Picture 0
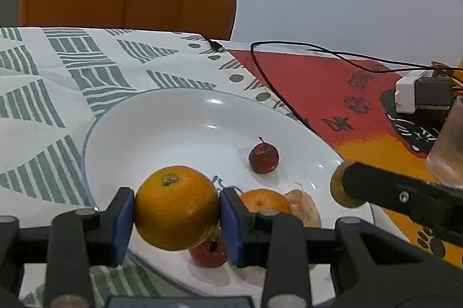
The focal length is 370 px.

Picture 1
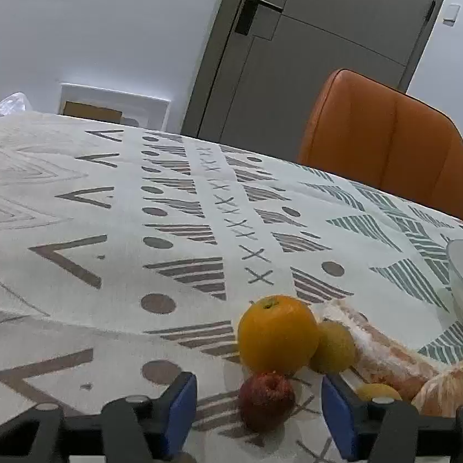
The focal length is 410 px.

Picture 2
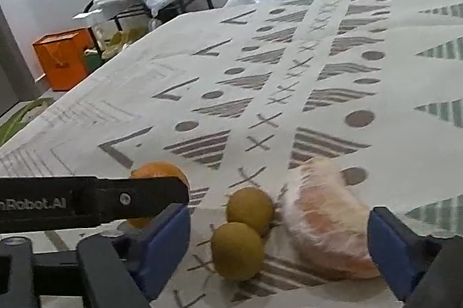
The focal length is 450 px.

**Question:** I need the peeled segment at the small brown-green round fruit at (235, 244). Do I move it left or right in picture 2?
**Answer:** left

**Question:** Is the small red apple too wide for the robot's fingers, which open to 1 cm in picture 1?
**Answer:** yep

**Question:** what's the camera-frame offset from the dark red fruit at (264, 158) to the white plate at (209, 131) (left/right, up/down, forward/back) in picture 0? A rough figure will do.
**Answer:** left by 4 cm, up by 2 cm and forward by 2 cm

